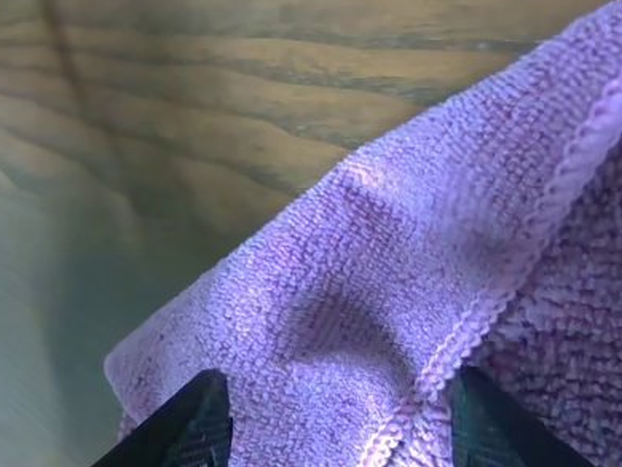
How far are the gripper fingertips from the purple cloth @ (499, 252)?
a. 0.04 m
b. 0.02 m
a

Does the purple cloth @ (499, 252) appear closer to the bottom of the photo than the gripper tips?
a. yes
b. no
b

